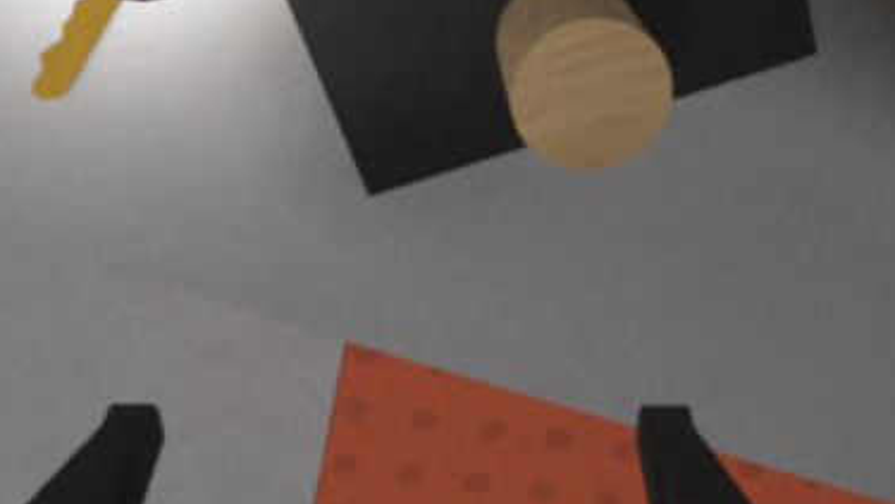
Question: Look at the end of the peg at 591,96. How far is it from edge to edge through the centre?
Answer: 1.2 inches

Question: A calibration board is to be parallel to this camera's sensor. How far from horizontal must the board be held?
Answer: 30 degrees

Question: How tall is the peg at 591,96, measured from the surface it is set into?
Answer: 1.4 inches

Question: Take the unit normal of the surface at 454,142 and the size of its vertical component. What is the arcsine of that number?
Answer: 90 degrees

